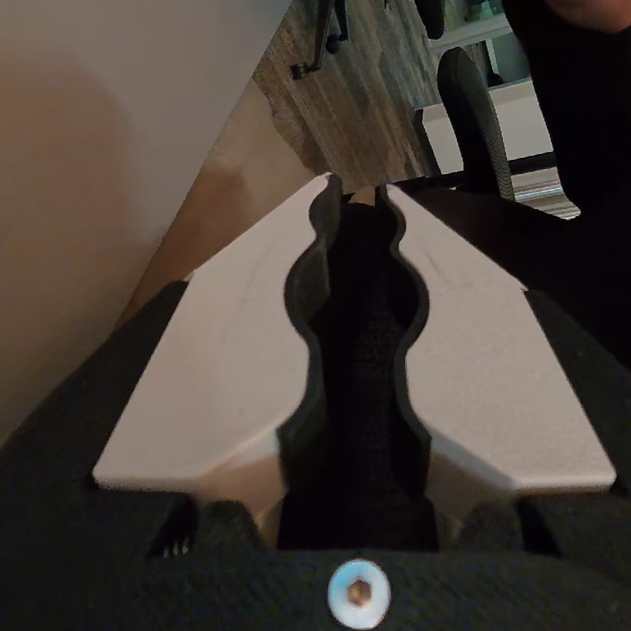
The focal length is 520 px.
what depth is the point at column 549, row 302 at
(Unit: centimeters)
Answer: 8.9 cm or so.
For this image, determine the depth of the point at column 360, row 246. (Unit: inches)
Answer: Roughly 10.1 in from the viewpoint.
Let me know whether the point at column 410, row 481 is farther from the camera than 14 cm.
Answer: no
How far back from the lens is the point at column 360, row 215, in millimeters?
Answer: That's 276 mm.
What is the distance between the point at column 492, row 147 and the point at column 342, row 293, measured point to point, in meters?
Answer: 0.262 m or so.
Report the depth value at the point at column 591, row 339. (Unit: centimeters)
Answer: About 8.2 cm from the camera.
